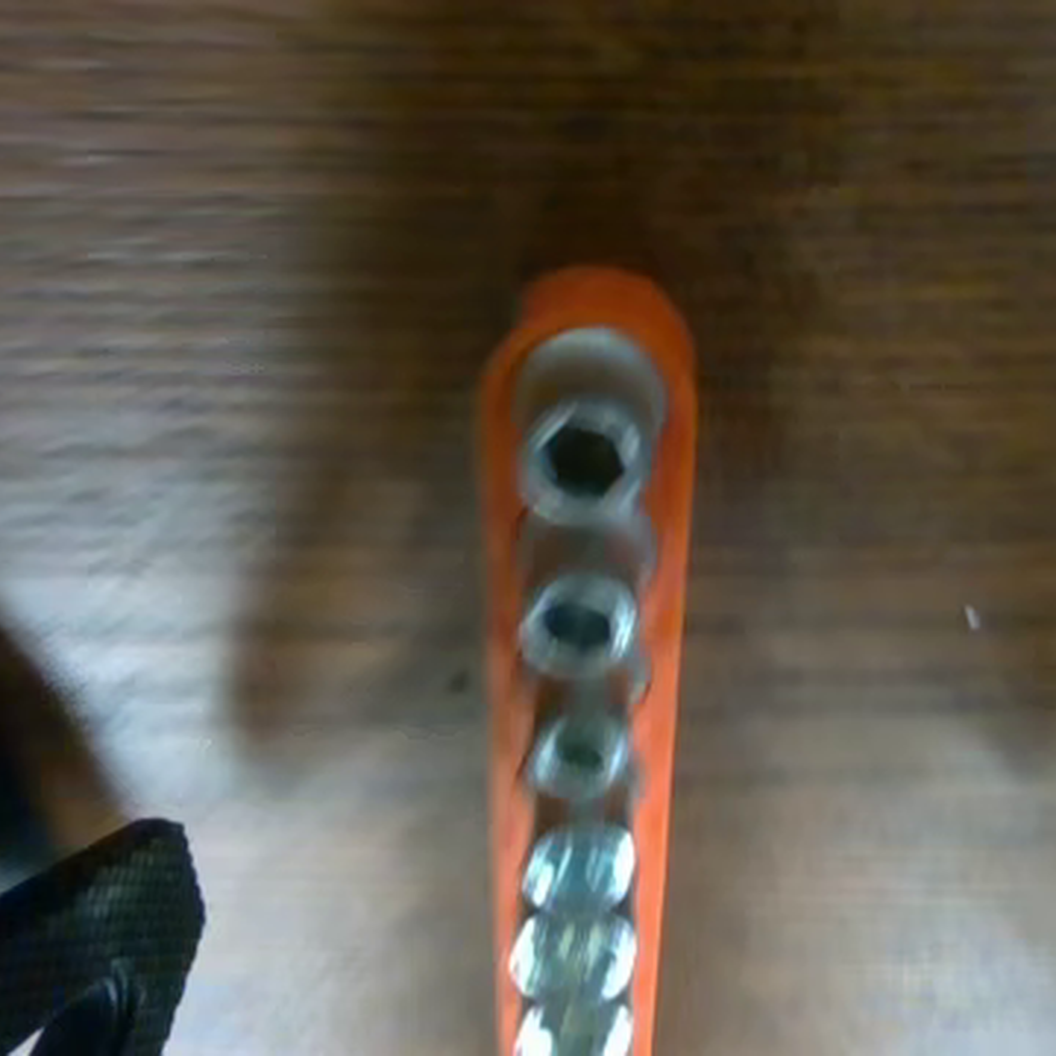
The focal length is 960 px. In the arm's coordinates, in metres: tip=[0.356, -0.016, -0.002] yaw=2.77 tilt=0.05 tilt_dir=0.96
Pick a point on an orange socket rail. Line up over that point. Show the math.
Orange socket rail: pixel (588, 382)
Where the gripper would land: (646, 868)
Gap right in the image ~ -0.005 m
Gap up in the image ~ 0.053 m
Image right, in the arm's axes = (cos(yaw), sin(yaw)) = (cos(2.77), sin(2.77)) = (-0.932, 0.363)
Image up, in the arm's axes = (-sin(yaw), cos(yaw)) = (-0.363, -0.932)
Move = gap right * image right + gap up * image up = -0.005 * (-0.932, 0.363) + 0.053 * (-0.363, -0.932) = (-0.015, -0.051) m
Target = tip + move = (0.356, -0.016) + (-0.015, -0.051) = (0.341, -0.067) m
Distance to move = sqrt((-0.015)**2 + (-0.051)**2) = 0.053 m
Lined up already (within 0.02 m)? 0.053 >= 0.02, so no
